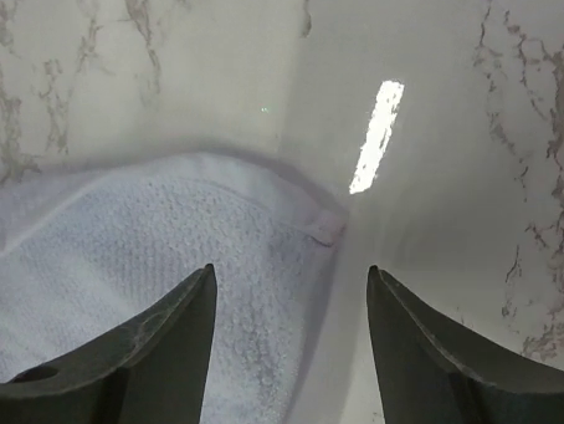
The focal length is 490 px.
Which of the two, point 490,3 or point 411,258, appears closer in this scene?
point 490,3

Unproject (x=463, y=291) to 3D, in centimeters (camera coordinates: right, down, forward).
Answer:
(5.5, 2.4, 14.3)

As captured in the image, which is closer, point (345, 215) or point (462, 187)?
point (462, 187)

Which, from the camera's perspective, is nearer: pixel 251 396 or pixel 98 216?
pixel 251 396

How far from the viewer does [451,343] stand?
8.8cm

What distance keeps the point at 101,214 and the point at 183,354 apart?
126 mm

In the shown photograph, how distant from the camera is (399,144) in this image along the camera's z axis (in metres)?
0.14

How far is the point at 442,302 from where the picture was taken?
14.8 centimetres

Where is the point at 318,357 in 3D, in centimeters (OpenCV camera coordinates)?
(1.4, 5.4, 17.8)

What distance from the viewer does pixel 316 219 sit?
163mm

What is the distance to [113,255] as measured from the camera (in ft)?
0.71

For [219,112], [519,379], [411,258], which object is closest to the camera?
[519,379]

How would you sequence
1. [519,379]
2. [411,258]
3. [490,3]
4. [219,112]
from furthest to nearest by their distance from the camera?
[219,112] → [411,258] → [490,3] → [519,379]

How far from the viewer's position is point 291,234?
0.17 m

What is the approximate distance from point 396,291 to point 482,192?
39 mm

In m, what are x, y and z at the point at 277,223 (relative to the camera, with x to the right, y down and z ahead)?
(-0.001, 0.004, 0.170)

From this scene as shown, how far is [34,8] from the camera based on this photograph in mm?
214

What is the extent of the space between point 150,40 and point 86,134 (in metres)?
0.06

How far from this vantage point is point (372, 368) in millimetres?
167

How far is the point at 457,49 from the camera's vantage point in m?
0.13

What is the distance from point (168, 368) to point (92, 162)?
0.481ft

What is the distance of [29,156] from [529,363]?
24.0cm

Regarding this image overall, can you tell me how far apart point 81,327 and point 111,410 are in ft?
0.66
